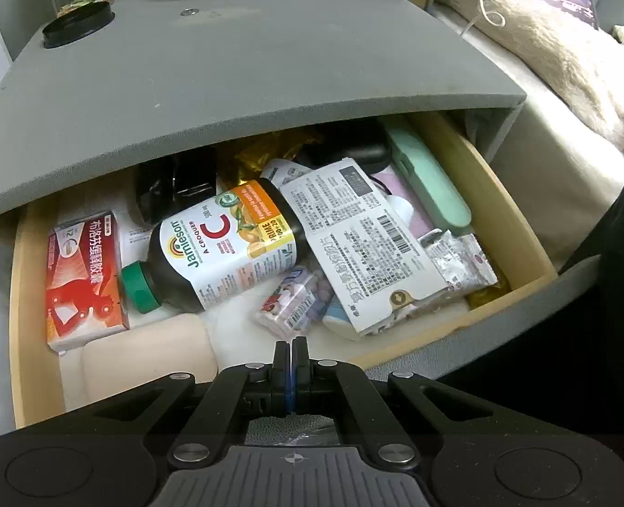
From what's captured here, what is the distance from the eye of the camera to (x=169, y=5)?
23.3cm

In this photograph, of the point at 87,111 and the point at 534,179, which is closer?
the point at 87,111

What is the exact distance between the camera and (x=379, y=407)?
0.078 m

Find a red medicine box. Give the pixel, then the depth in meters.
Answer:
(81, 276), 0.224 meters

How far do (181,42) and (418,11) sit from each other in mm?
226

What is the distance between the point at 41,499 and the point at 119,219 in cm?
26.1

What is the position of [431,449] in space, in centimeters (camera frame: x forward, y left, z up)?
(6.2, -2.6, -4.1)

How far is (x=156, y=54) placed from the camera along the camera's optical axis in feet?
0.617

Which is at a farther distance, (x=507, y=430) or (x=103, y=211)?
(x=103, y=211)

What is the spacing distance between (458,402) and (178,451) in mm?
68

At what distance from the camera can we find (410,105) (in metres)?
0.196

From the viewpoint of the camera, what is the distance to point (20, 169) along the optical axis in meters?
0.132

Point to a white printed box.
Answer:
(370, 244)

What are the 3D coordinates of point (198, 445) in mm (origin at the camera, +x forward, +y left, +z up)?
(59, 23, -38)

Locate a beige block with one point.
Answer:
(149, 358)

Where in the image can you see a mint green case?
(430, 185)

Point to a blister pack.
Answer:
(296, 300)

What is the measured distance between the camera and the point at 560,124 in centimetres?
29.0

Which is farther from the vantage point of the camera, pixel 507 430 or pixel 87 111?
pixel 87 111

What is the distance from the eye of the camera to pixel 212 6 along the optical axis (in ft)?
0.761

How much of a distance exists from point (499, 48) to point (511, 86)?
171mm

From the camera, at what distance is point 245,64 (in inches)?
7.36
